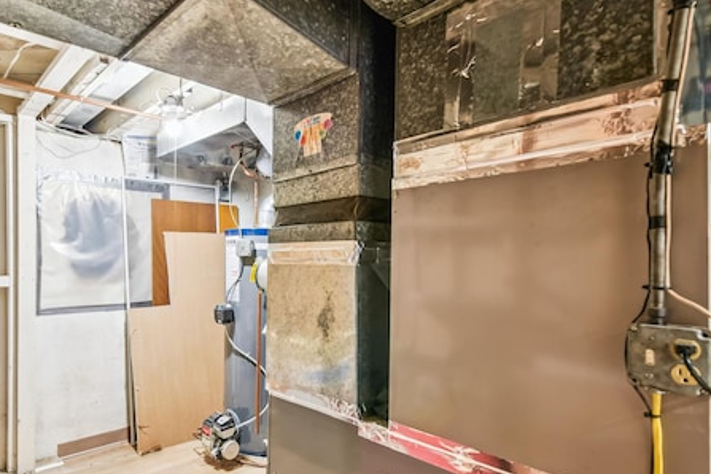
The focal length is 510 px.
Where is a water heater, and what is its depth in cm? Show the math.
Location: (247, 336)
Opposite edges: (244, 229), (250, 454)
Size in the image = √((250 - 244)² + (454 - 229)²) = 225 px
True size ≈ 134.5 cm
Depth = focal length × true size / size in the image = 510 × 134.5 / 225 = 304.9 cm
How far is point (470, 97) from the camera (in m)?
1.266
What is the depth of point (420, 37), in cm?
136.3
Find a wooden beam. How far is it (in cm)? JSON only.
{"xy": [24, 296], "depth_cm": 282.9}
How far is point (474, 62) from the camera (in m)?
1.264
